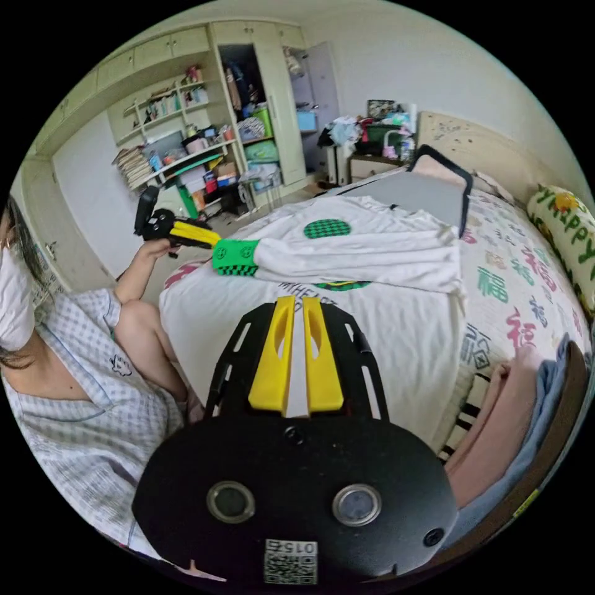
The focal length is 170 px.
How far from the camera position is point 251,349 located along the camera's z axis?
0.079m

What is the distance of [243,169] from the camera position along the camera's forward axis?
1592 mm

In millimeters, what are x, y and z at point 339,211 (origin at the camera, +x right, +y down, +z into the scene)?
(130, -272, 489)

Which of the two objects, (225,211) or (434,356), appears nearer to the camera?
(434,356)

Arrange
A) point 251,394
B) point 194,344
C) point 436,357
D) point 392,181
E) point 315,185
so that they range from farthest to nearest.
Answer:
point 315,185 > point 392,181 > point 194,344 > point 436,357 > point 251,394

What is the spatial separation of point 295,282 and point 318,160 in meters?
2.869

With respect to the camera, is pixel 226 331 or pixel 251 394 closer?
pixel 251 394

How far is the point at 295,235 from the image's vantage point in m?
0.429

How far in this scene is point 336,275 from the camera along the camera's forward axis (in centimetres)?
30.3

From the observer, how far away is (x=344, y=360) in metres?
0.074

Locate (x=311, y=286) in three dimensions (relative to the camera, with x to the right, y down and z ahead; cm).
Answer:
(2.5, -2.4, 30.3)

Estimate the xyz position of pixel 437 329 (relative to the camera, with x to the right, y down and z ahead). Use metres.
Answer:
(0.207, 0.043, 0.205)

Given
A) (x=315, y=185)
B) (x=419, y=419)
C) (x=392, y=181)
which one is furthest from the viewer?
(x=315, y=185)

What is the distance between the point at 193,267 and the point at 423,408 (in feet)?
1.842

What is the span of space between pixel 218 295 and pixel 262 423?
0.323 m

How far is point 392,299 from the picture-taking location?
0.256 metres

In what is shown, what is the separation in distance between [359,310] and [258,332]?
0.666ft

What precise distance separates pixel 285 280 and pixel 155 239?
0.886ft

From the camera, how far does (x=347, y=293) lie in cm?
27.9

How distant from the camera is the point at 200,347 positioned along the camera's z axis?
0.868 ft

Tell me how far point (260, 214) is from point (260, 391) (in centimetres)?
212.9

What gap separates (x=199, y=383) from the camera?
8.92 inches

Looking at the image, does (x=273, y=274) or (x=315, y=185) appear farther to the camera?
(x=315, y=185)
